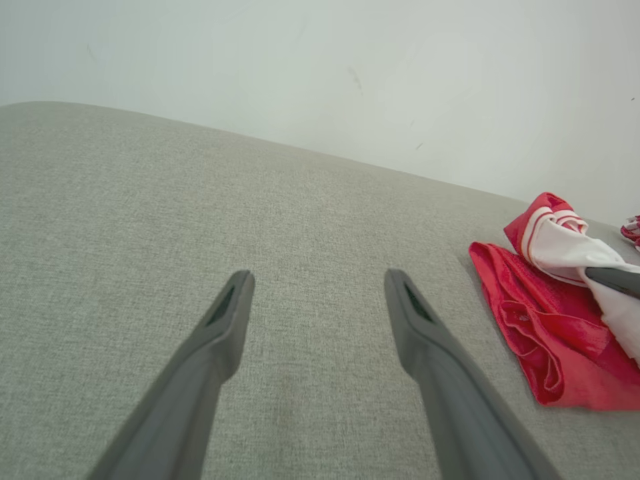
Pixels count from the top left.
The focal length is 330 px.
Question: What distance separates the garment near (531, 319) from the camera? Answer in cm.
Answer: 22.5

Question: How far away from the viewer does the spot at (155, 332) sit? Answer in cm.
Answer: 16.8

